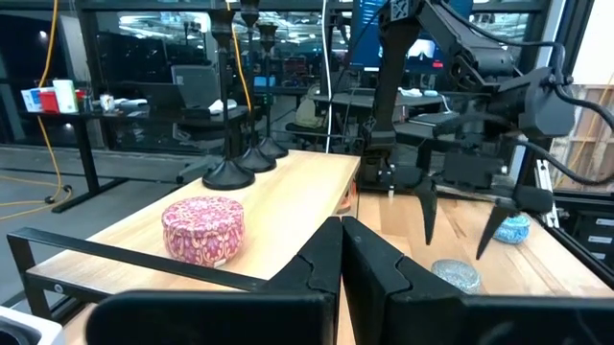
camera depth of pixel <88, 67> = 3.3 m.
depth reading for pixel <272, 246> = 0.3 m.
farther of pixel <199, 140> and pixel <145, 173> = Pixel <145, 173>.
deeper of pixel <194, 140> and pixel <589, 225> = Pixel <194, 140>.
